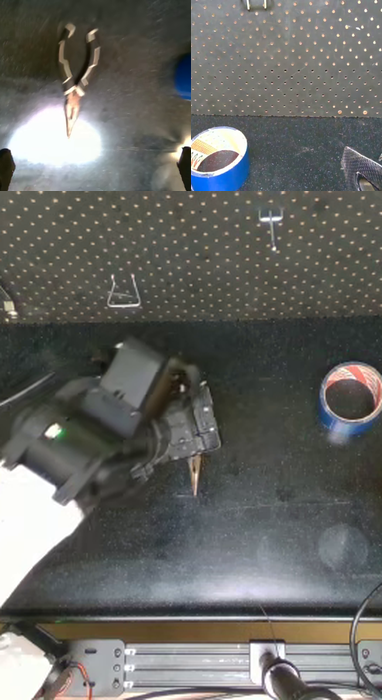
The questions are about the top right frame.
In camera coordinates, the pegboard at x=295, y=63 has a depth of 337 mm.
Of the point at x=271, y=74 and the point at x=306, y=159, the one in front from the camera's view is the point at x=306, y=159.
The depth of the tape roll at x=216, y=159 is 274 mm.
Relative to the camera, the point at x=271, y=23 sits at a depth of 304 mm.
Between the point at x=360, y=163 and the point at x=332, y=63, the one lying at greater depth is the point at x=332, y=63.
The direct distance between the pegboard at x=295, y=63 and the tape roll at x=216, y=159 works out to 221 mm.
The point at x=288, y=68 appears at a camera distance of 340 mm.
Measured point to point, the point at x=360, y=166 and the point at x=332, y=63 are 276 mm apart.
